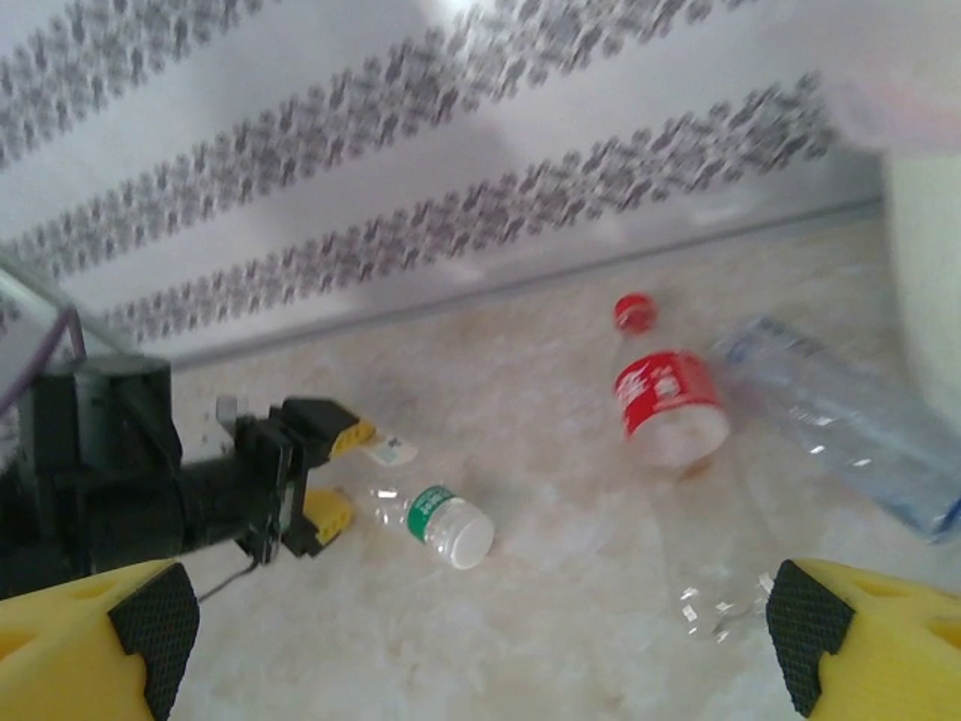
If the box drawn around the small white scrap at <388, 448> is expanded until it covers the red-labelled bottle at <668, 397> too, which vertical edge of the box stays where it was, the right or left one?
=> left
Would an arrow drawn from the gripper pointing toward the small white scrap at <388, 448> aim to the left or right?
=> left
